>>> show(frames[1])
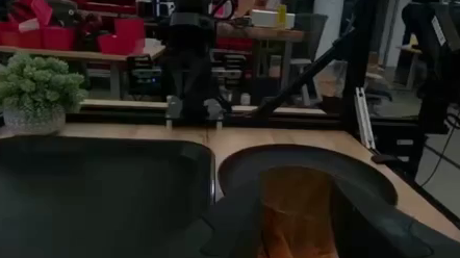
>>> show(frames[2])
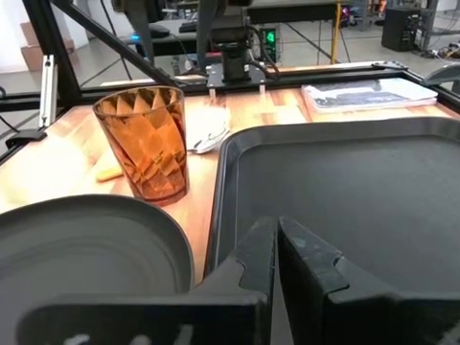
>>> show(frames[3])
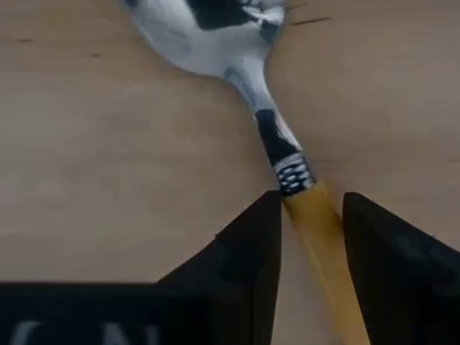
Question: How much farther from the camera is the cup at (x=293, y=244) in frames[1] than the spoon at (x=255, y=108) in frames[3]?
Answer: 16.0 cm

